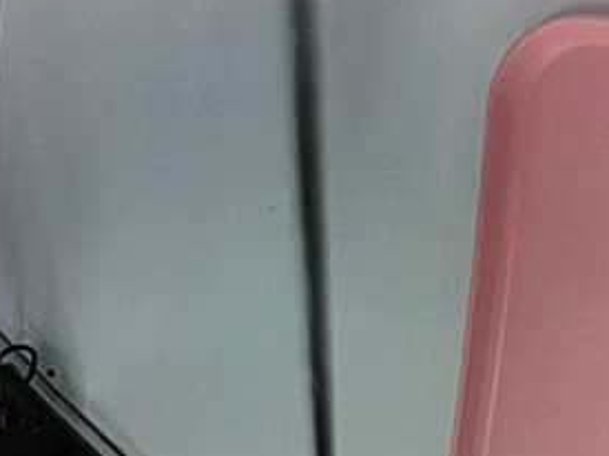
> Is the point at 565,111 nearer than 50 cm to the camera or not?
Yes.
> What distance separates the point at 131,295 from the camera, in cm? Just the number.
46.9
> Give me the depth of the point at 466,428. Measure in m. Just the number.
0.292
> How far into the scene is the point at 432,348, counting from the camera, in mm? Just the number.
307
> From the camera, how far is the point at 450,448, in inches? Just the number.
11.7
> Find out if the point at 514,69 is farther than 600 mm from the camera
No.
